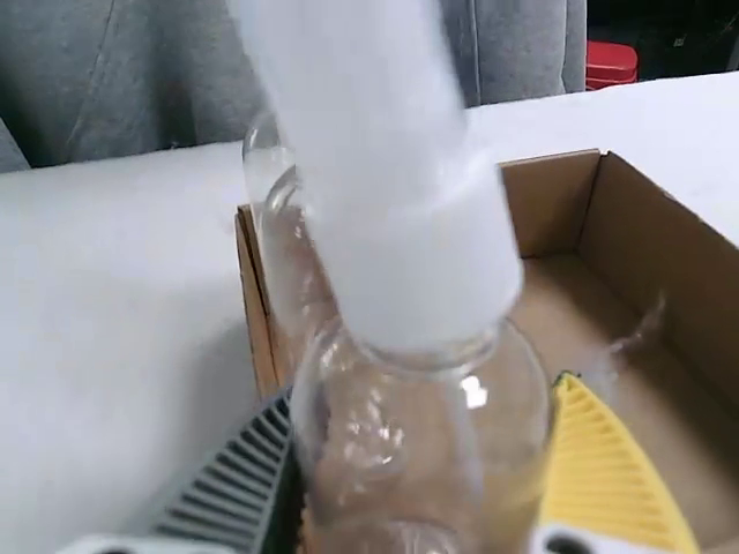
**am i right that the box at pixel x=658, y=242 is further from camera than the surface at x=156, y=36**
No.

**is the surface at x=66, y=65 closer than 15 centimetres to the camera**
No.

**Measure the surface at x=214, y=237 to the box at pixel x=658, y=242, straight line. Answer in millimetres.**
210

